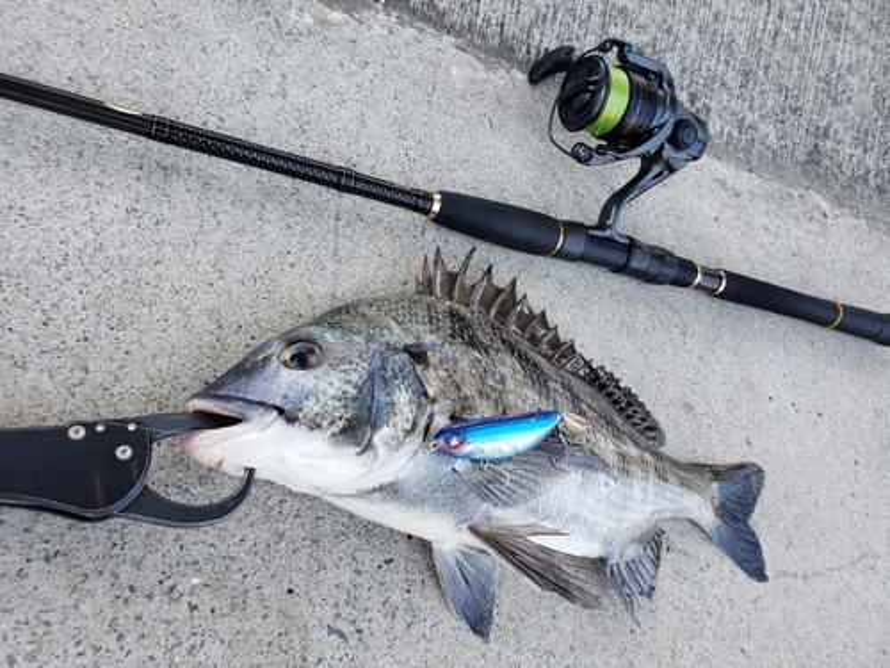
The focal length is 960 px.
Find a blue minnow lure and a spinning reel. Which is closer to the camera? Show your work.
Blue minnow lure: at (495, 435), depth ≈ 54.0 cm
Spinning reel: at (622, 118), depth ≈ 69.4 cm
Compare the depths: 54.0 < 69.4
Closer to the camera: blue minnow lure
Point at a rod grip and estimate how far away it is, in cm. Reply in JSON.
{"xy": [497, 223], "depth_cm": 68.4}
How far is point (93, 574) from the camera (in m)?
0.535
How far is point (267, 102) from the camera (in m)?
0.670
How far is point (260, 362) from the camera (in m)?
0.521
